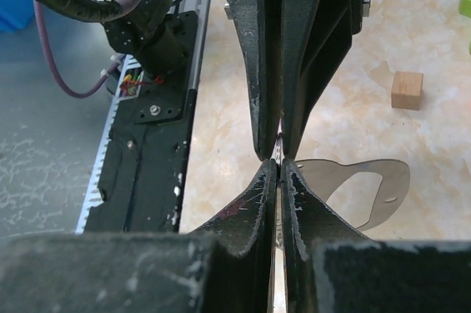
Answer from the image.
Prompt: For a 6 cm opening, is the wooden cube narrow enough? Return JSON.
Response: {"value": true}

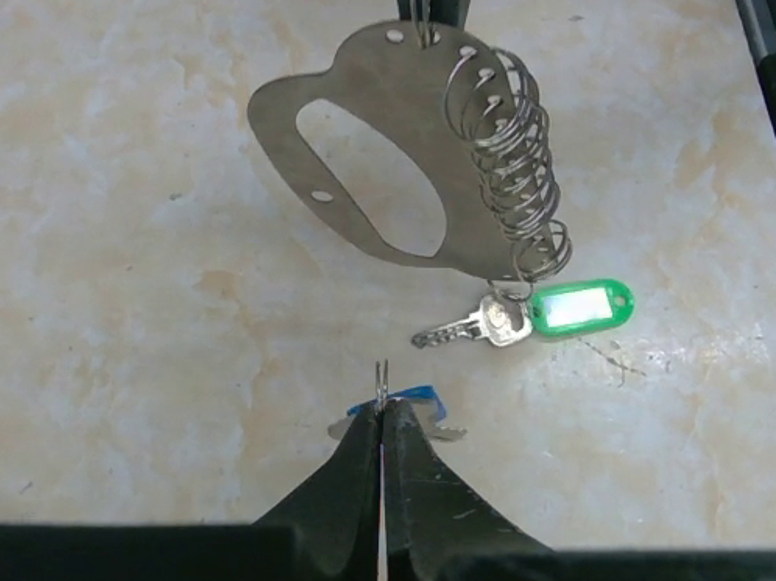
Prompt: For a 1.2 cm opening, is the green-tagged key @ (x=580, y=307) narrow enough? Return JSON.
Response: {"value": false}

